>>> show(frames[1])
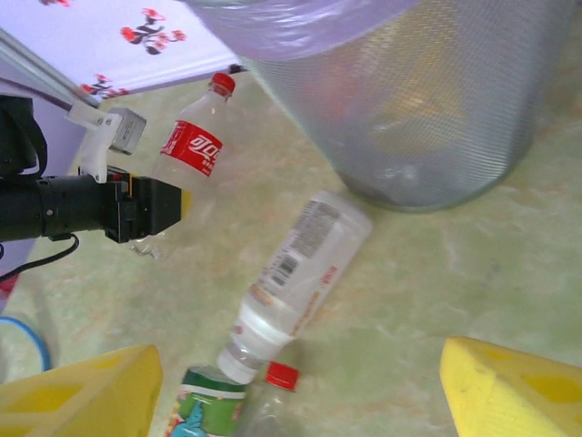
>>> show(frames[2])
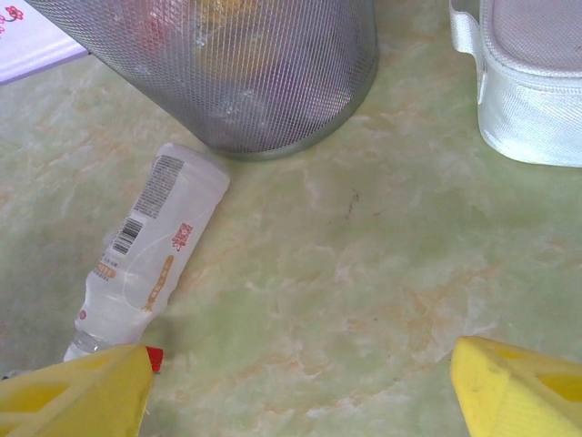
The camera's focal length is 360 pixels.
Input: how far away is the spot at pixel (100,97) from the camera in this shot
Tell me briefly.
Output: The spot at pixel (100,97) sits about 48.3 cm away.
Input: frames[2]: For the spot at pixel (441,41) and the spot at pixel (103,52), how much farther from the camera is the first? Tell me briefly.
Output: The spot at pixel (441,41) sits 9.8 cm further back.
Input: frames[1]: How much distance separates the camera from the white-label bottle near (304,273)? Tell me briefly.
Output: Approximately 32.3 cm.
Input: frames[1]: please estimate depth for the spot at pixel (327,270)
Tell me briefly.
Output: That's 33.0 cm.
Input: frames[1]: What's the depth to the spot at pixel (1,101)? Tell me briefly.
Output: Looks like 26.7 cm.
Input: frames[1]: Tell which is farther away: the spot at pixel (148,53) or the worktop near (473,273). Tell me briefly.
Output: The farther one is the spot at pixel (148,53).
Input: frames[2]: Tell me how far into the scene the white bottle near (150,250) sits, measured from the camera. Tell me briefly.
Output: It's roughly 28.0 cm from the lens.
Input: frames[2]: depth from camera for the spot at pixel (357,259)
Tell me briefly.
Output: I'd say 27.7 cm.
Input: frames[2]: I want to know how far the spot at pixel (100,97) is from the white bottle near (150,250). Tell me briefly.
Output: 31.8 cm
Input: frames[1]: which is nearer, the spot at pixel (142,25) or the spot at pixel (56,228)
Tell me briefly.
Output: Pretty sure it's the spot at pixel (56,228).
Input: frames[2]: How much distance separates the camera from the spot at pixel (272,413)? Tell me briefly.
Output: That's 25.9 cm.
